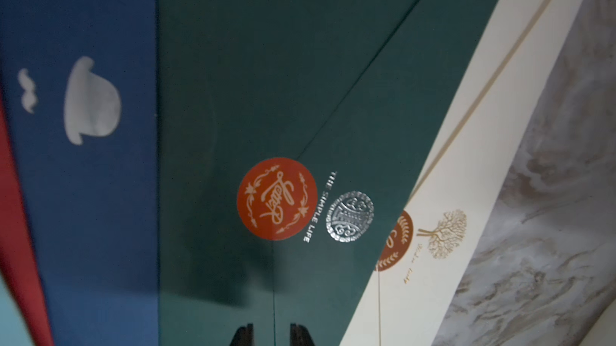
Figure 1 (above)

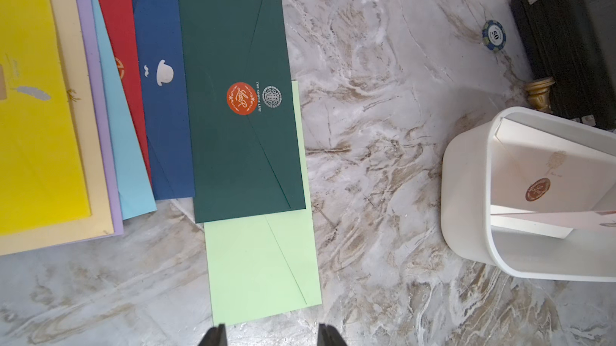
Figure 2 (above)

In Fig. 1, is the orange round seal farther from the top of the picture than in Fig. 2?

yes

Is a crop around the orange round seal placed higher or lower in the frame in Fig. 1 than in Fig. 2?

lower

